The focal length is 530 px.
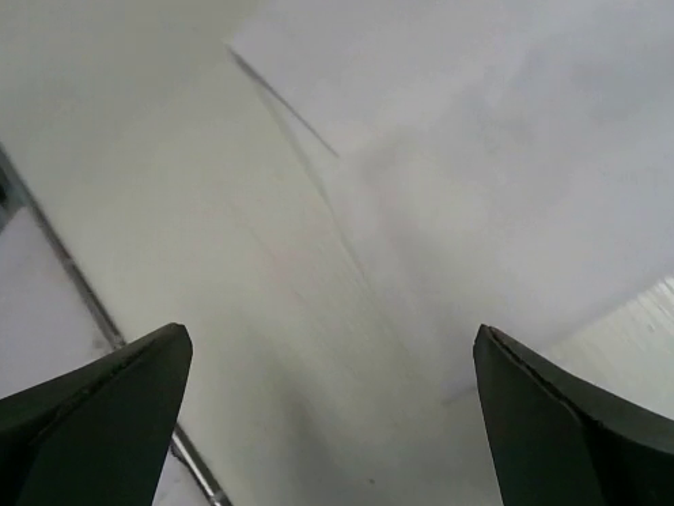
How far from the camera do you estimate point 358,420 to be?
0.229m

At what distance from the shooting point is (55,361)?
289 millimetres

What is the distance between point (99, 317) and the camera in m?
0.282

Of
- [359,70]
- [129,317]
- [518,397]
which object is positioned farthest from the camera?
[129,317]

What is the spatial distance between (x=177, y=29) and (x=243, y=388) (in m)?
0.179

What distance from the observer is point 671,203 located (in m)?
0.188

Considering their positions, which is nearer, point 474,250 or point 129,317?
point 474,250

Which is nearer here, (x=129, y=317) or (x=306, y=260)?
(x=306, y=260)

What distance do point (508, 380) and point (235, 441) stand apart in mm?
171

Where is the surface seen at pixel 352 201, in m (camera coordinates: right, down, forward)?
(0.007, -0.022, 0.233)

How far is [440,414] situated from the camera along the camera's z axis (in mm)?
216

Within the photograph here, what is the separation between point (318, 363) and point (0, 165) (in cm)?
22.4

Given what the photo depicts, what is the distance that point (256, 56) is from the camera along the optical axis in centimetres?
25.2

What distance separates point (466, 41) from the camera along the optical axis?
21.7 cm

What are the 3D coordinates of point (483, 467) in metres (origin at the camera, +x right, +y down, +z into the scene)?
(0.059, 0.087, 0.209)

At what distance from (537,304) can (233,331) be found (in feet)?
0.452

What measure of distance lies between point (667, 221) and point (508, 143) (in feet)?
0.211

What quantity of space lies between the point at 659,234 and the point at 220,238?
0.186 m

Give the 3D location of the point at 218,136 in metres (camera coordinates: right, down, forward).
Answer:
(-0.057, -0.055, 0.259)

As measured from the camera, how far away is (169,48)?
0.271 metres

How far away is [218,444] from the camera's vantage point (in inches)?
10.03

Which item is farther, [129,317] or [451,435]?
[129,317]

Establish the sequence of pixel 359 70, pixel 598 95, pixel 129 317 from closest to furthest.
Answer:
pixel 598 95 → pixel 359 70 → pixel 129 317
